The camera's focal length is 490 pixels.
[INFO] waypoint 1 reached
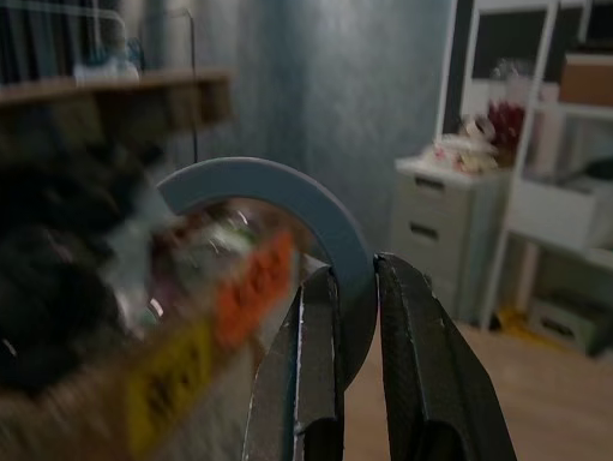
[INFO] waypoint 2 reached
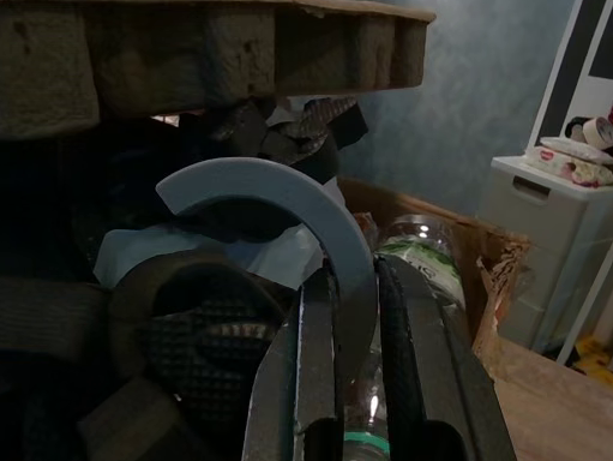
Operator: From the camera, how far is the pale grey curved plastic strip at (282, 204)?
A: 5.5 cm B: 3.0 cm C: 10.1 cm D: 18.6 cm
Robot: C
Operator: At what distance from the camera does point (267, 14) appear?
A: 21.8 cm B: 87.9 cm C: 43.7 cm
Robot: A
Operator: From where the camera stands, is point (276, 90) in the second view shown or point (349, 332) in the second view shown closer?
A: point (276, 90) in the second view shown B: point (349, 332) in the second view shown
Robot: B
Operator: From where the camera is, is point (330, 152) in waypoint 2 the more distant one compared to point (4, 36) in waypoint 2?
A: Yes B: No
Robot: A
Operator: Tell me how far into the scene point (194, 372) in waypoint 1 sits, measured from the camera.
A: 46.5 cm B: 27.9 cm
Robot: B
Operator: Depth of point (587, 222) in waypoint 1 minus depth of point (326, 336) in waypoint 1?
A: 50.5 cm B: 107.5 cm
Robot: B
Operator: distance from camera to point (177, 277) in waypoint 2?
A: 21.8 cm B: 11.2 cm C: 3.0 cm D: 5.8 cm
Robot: B
